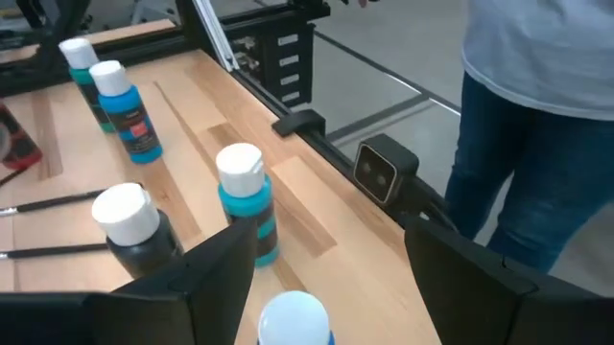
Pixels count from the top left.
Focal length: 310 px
If the robot turned its wrist camera as little as possible so that the small green bottle at pixel x=75, y=47 just slipped out of view, would it turn right or left?
Right.
To come at the white cap at pixel x=125, y=212 from its side facing the gripper, should you approach it from its right or left, in the camera's view?
Right.
Suppose the image is rotated 180 degrees. Which of the blue bottle at pixel x=122, y=105 or the small green bottle at pixel x=75, y=47 would end up nearer the bottom edge?
The small green bottle.
